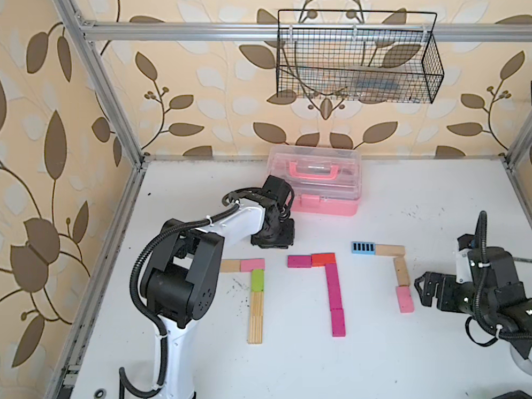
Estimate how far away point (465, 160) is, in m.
1.252
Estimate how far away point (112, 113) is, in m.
1.117
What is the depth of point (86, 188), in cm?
100.8
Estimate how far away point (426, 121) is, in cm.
115.3
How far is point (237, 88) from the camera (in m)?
1.053
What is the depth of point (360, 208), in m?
1.107
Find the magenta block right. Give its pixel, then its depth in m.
(334, 298), 0.929 m
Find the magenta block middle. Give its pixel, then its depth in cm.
(333, 278), 97.1 cm
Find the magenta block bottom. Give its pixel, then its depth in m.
(339, 325), 0.890 m
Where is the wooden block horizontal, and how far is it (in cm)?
(397, 250), 101.5 cm
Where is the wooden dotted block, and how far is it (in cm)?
(403, 270), 98.1 cm
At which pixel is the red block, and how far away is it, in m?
(317, 259), 0.991 m
